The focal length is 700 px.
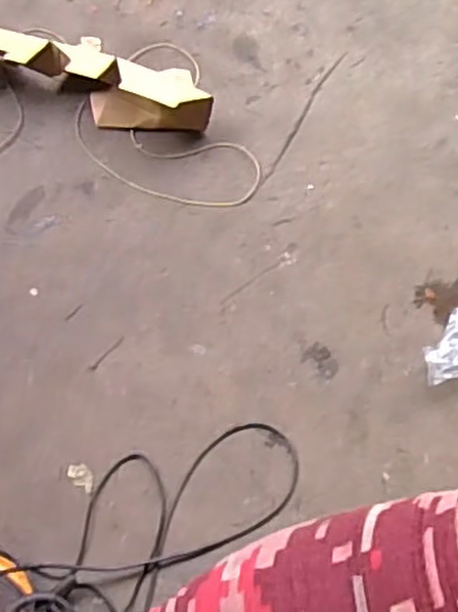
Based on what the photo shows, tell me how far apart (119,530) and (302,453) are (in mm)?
371

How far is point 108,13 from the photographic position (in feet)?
5.219

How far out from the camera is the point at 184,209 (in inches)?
58.02

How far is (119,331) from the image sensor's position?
1.417m

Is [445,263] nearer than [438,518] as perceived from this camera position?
No

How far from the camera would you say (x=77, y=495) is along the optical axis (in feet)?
4.470

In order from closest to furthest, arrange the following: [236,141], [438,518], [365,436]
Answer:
[438,518]
[365,436]
[236,141]

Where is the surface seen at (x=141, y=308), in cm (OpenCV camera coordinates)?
(-17.3, 0.2, 141.7)

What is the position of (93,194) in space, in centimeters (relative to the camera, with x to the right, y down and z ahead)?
(-28.7, -23.9, 149.4)

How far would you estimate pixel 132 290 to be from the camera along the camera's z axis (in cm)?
142.6

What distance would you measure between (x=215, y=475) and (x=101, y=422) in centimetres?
23.9

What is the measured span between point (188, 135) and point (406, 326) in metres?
0.612

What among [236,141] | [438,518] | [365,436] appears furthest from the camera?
[236,141]

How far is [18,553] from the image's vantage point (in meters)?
1.323

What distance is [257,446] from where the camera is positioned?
1340mm

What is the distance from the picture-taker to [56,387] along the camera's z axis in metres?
1.404

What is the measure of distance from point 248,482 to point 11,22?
113.2 centimetres

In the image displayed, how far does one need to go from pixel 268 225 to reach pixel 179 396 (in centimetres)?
38.9

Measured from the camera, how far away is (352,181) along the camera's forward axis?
144.5 centimetres

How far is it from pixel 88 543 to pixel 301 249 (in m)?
0.684

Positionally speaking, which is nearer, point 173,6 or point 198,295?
point 198,295

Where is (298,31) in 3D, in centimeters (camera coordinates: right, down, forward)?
(15.9, -63.6, 155.4)

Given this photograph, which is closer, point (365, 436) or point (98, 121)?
point (365, 436)
